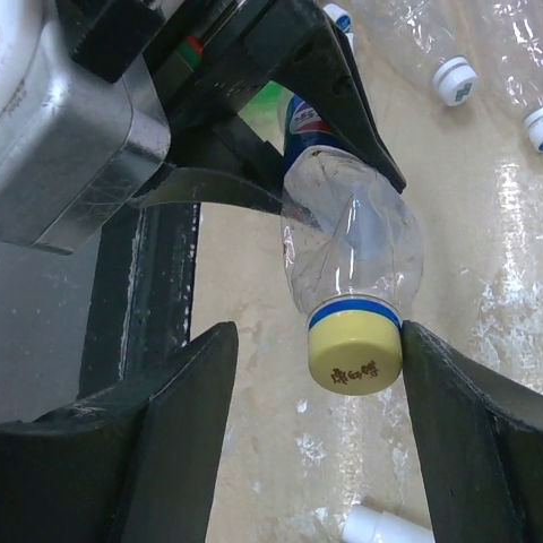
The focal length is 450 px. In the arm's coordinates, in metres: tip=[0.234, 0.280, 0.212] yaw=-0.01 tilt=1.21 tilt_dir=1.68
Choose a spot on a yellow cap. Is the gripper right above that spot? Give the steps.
Yellow cap: pixel (355, 351)
Going straight down, the gripper lands at: (317, 331)
Offset right in the image ~ 0.016 m
Offset up in the image ~ -0.009 m
Image right, in the arm's axes = (cos(yaw), sin(yaw)) = (cos(-0.01), sin(-0.01)) = (1.000, -0.010)
Image up, in the arm's axes = (-sin(yaw), cos(yaw)) = (0.010, 1.000)
Move = offset right * image right + offset up * image up = 0.016 * (1.000, -0.010) + (-0.009) * (0.010, 1.000) = (0.016, -0.009) m
Goal = tip + move = (0.234, 0.280) + (0.016, -0.009) = (0.250, 0.271) m
Distance to move = sqrt(0.016**2 + (-0.009)**2) = 0.018 m
Lined up (within 0.02 m)? 0.018 < 0.02, so yes
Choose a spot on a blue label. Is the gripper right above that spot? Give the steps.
Blue label: pixel (306, 129)
Going straight down, the gripper lands at: (317, 331)
Offset right in the image ~ -0.012 m
Offset up in the image ~ 0.098 m
Image right, in the arm's axes = (cos(yaw), sin(yaw)) = (cos(-0.01), sin(-0.01)) = (1.000, -0.010)
Image up, in the arm's axes = (-sin(yaw), cos(yaw)) = (0.010, 1.000)
Move = offset right * image right + offset up * image up = -0.012 * (1.000, -0.010) + 0.098 * (0.010, 1.000) = (-0.011, 0.098) m
Goal = tip + move = (0.234, 0.280) + (-0.011, 0.098) = (0.223, 0.378) m
Distance to move = sqrt((-0.011)**2 + 0.098**2) = 0.099 m
Lined up (within 0.02 m)? 0.099 >= 0.02, so no
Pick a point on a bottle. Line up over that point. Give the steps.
Bottle: pixel (411, 33)
Going straight down, the gripper lands at: (317, 331)
Offset right in the image ~ 0.030 m
Offset up in the image ~ 0.267 m
Image right, in the arm's axes = (cos(yaw), sin(yaw)) = (cos(-0.01), sin(-0.01)) = (1.000, -0.010)
Image up, in the arm's axes = (-sin(yaw), cos(yaw)) = (0.010, 1.000)
Move = offset right * image right + offset up * image up = 0.030 * (1.000, -0.010) + 0.267 * (0.010, 1.000) = (0.033, 0.267) m
Goal = tip + move = (0.234, 0.280) + (0.033, 0.267) = (0.267, 0.547) m
Distance to move = sqrt(0.033**2 + 0.267**2) = 0.269 m
Lined up to begin with (within 0.02 m)? 0.269 >= 0.02, so no
